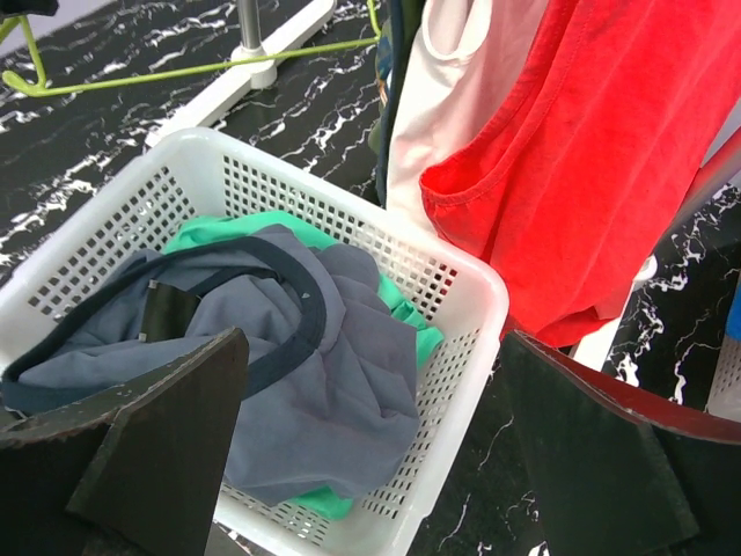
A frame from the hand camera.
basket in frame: YES.
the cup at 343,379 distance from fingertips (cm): No cup in view.
